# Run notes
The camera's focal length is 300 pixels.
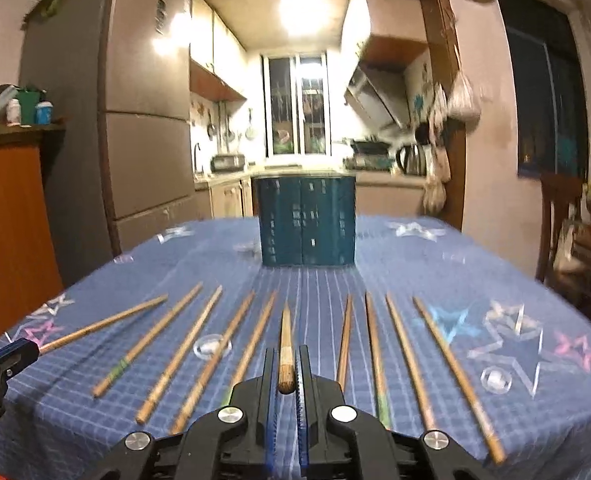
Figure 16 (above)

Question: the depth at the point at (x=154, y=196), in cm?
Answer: ~102.4 centimeters

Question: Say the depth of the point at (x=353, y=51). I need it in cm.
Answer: ~197.9 centimeters

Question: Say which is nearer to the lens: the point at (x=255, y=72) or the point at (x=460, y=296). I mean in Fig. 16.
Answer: the point at (x=460, y=296)

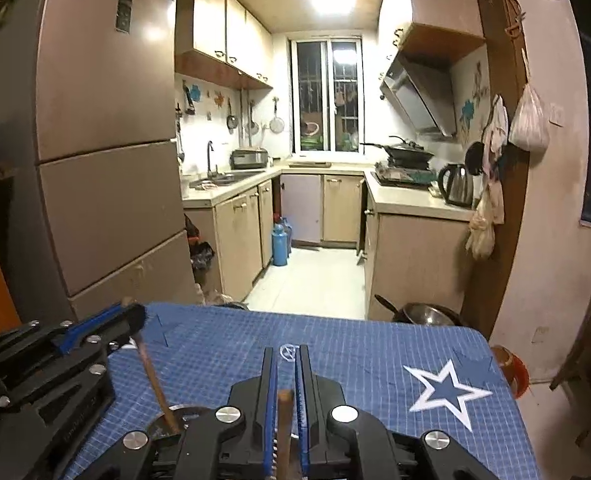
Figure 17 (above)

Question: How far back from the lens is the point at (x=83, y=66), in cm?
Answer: ~54.6 centimeters

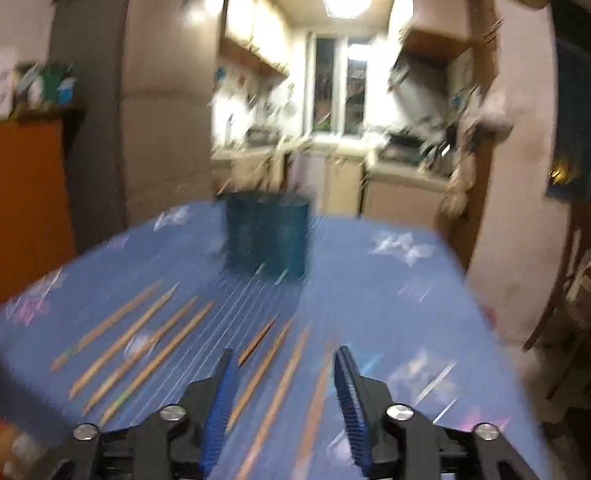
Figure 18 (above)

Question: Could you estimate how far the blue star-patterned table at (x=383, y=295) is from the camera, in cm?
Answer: ~45.4 centimeters

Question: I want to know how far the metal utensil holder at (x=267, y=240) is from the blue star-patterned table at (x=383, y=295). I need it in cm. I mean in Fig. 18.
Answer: ~19.8 centimeters

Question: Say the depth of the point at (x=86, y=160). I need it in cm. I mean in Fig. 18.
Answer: ~90.0 centimeters

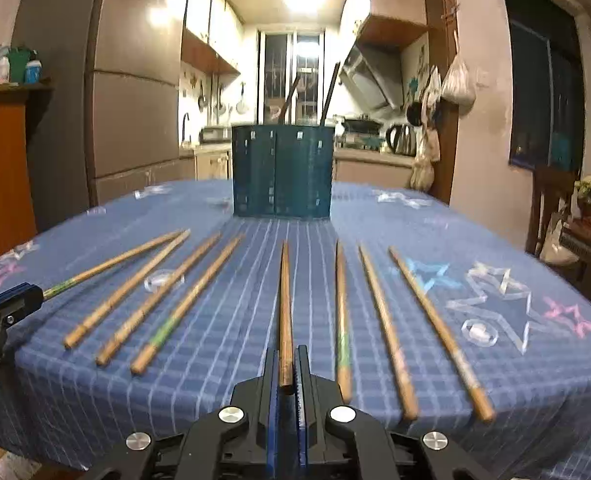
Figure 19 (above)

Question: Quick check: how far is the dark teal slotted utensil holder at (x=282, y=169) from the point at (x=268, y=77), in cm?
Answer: ~344.1 centimeters

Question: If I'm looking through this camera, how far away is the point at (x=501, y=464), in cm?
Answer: ~12.1 centimeters

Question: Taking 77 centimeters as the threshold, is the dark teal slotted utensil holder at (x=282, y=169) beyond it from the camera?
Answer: nope

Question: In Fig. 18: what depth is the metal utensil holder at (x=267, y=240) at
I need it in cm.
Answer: ~45.7 centimeters

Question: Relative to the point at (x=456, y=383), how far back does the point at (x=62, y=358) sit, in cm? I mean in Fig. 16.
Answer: ~3.3 centimeters

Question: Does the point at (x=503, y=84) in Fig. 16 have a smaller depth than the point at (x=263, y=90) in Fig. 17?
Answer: yep

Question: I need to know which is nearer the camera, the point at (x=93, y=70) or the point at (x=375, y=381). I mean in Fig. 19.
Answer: the point at (x=375, y=381)

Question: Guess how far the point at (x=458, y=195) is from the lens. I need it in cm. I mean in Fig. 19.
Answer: ~137.3 centimeters

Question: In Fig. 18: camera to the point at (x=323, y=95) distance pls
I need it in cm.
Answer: ~335.7 centimeters

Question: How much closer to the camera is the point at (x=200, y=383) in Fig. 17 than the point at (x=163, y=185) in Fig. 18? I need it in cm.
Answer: 64.0 centimeters

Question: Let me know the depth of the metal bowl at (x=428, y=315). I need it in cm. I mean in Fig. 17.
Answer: ~135.9 centimeters

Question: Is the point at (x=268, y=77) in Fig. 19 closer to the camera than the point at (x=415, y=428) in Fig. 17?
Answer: nope

